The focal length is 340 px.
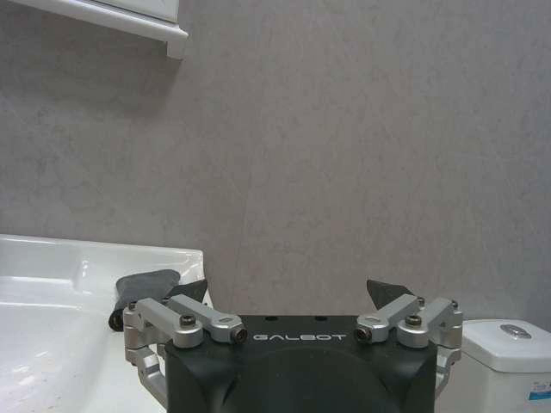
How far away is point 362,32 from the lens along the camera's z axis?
2.365ft

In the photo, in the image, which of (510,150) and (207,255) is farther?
(510,150)

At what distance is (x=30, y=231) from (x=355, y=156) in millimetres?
667

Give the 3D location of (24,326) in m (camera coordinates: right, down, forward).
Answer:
(-0.365, 0.176, 0.489)

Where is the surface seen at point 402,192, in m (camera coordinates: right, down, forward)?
(0.323, -0.039, 0.809)

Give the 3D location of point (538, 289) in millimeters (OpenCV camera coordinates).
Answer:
(824, 250, 1006)

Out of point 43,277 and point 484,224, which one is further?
point 484,224

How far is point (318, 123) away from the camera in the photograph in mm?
721

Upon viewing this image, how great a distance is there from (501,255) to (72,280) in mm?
1071

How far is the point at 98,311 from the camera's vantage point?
52.0 centimetres

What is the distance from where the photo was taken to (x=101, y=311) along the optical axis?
523 millimetres

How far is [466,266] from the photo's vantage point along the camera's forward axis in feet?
2.966

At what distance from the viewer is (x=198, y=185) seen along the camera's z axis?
0.669 metres

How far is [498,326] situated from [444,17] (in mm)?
808

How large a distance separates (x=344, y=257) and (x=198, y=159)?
0.406 metres

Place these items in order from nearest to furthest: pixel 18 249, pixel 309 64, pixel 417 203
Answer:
pixel 18 249 < pixel 309 64 < pixel 417 203

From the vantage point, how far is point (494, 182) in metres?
0.895

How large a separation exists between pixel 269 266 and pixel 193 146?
0.304 meters

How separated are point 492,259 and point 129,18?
1040mm

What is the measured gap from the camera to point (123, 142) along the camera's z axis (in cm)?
61.5

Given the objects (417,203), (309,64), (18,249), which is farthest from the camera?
(417,203)

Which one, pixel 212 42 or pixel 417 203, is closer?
pixel 212 42

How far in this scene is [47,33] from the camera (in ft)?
1.817
